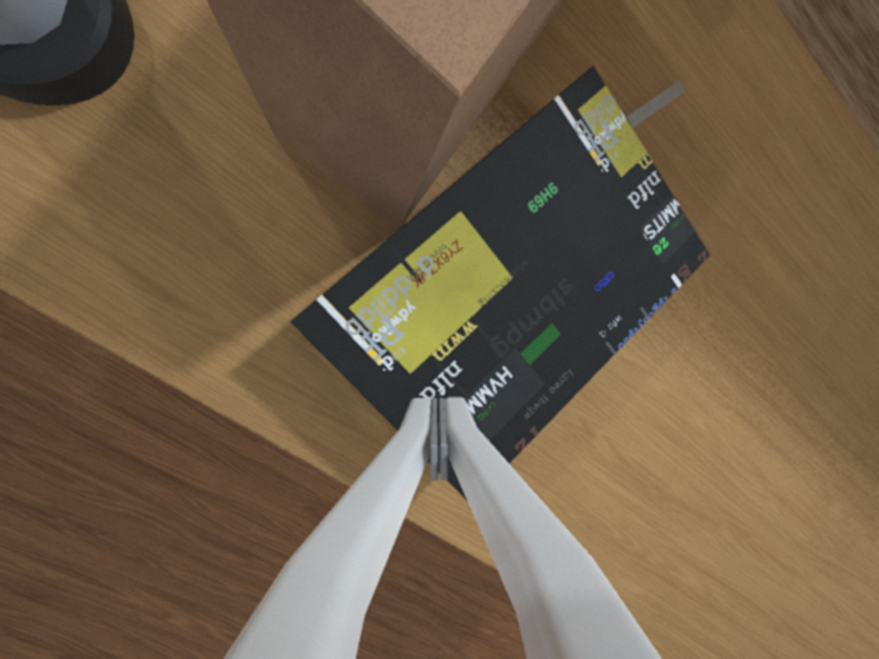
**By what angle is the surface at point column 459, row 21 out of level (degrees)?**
about 0°

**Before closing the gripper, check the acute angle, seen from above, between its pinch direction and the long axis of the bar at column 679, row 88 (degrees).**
about 34°

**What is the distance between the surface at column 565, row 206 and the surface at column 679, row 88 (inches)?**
about 7.2 inches

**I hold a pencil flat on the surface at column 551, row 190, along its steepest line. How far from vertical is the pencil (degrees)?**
about 90°

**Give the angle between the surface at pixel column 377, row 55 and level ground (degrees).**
about 90°

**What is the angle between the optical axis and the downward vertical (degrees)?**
about 14°

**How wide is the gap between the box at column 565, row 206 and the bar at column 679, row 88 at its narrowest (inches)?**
about 2.1 inches

